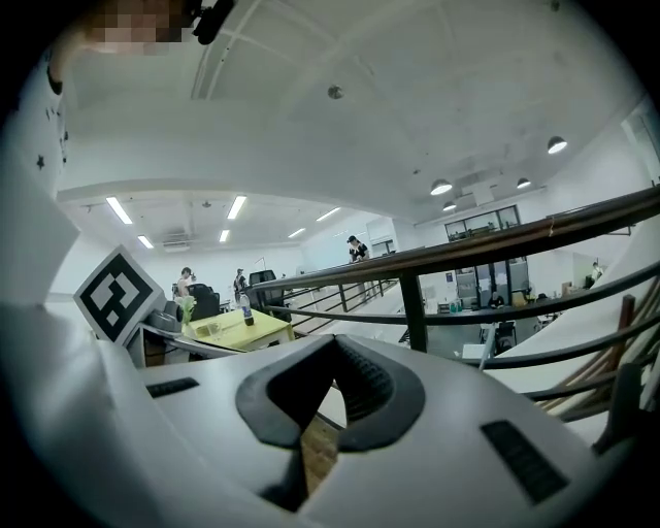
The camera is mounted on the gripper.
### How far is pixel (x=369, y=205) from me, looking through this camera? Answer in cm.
337.5 cm, roughly.

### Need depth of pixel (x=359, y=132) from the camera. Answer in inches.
About 92.9 in.

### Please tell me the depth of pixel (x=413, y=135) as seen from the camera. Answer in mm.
That's 2446 mm.

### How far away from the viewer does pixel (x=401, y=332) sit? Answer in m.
Roughly 3.610 m.

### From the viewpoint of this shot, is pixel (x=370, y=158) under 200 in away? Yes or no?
Yes.

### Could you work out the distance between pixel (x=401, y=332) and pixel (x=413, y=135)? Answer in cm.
~454.6 cm

